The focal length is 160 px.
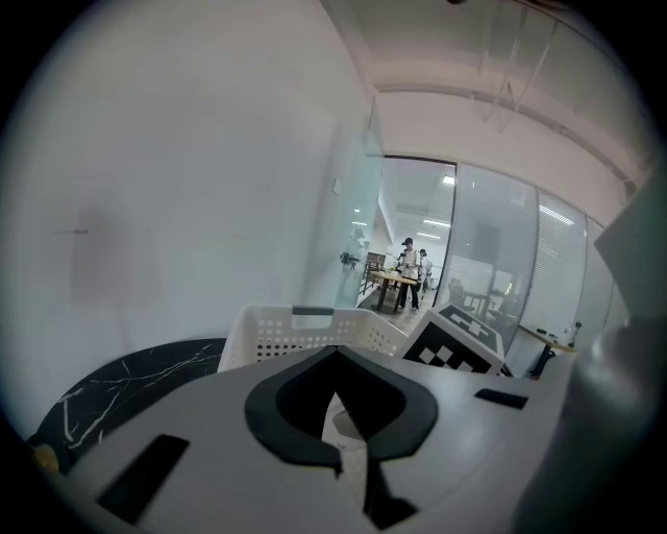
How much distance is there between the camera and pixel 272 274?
64.3 centimetres

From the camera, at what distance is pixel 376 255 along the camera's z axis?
3.147 m

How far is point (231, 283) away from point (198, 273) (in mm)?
121

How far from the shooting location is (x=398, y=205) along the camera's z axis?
227.9 centimetres

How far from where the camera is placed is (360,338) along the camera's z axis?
1.053 ft

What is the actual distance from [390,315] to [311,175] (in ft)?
9.231

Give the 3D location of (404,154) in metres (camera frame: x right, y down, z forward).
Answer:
(0.832, -1.340, 1.513)

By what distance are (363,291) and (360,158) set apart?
119.25 inches

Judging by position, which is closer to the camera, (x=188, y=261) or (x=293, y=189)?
(x=188, y=261)

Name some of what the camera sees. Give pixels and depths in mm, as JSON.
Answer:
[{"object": "basket", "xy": [313, 331], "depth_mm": 281}]

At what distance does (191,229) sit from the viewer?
323 mm

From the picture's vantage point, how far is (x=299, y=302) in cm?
87.1

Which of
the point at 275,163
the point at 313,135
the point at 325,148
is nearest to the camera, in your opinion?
the point at 275,163

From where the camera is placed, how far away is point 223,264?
0.435 m

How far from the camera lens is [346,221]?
3.911 ft

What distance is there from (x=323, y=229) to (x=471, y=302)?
172.9 centimetres

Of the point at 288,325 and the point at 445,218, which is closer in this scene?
the point at 288,325

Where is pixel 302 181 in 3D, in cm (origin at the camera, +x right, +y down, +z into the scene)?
(-14.3, -40.5, 66.8)
